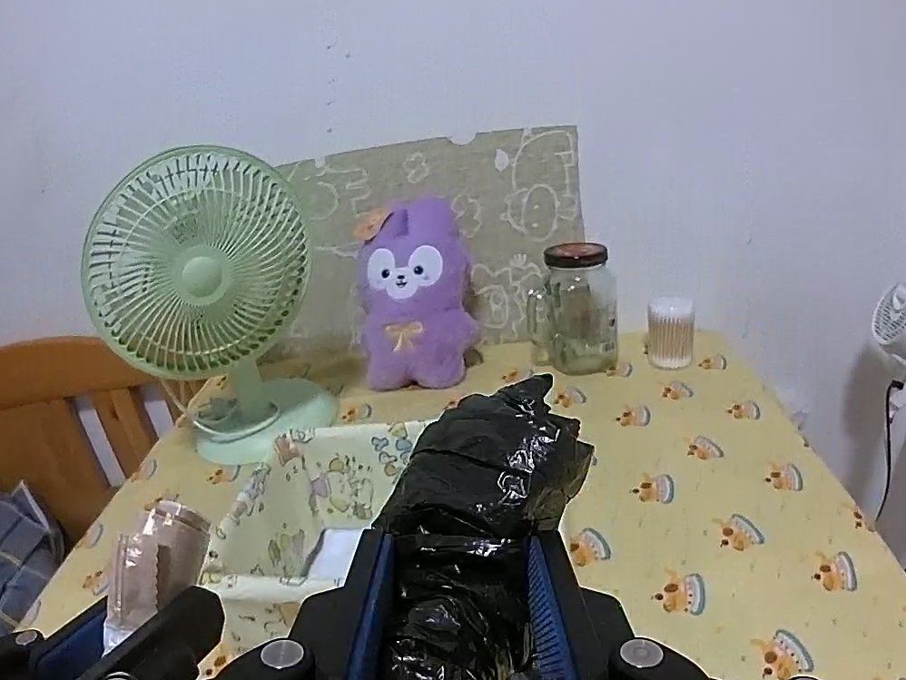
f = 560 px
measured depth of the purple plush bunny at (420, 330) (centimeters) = 62.8
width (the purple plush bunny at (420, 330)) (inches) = 4.8
